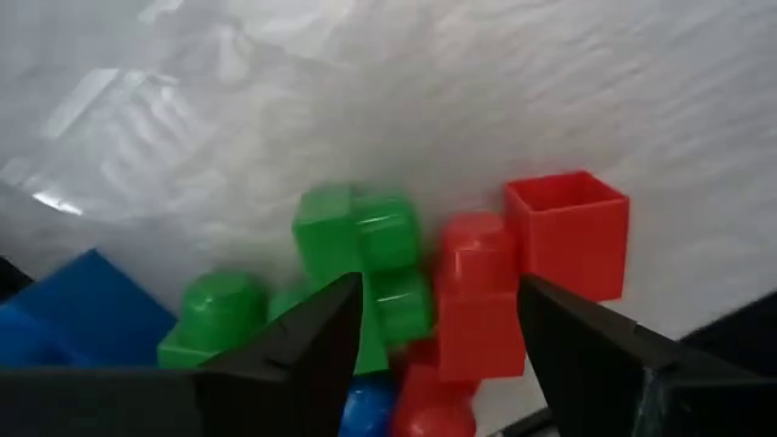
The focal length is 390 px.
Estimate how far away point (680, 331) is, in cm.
18.2
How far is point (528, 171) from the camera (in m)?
0.150
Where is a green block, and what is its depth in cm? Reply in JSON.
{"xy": [225, 301], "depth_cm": 14.9}
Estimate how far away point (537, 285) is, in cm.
9.2
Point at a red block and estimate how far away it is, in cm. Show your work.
Position in the image: (476, 274)
Edge pixels: (471, 212), (483, 378)
Apparent size = sqrt((483 - 471)^2 + (378 - 212)^2) = 166 px
Actual size ≈ 6.2 cm
Depth = focal length * actual size / apparent size = 390 * 6.2 / 166 = 14.6 cm
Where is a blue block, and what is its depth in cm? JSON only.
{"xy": [81, 321], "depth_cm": 14.5}
